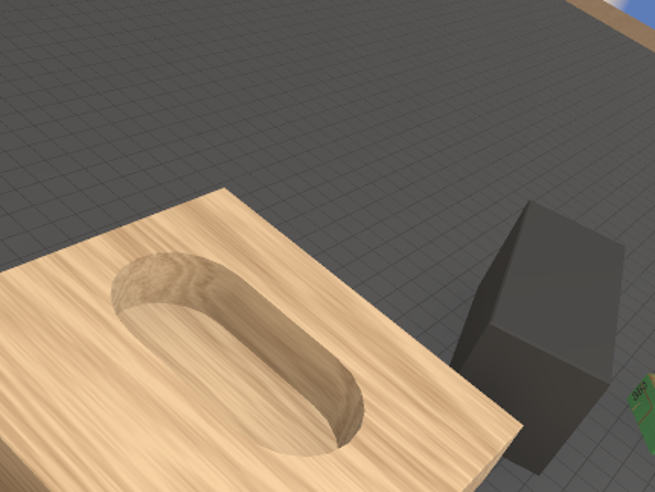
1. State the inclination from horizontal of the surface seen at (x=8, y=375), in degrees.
0
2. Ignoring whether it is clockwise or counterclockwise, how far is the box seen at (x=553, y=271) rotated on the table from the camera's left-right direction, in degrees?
70
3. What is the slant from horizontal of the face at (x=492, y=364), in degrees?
90
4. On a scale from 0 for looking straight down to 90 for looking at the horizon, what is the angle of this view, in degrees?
55
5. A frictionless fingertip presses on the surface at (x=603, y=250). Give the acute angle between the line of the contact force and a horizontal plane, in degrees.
90
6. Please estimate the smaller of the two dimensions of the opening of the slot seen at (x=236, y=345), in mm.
53
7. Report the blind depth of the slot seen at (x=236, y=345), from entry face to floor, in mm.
26
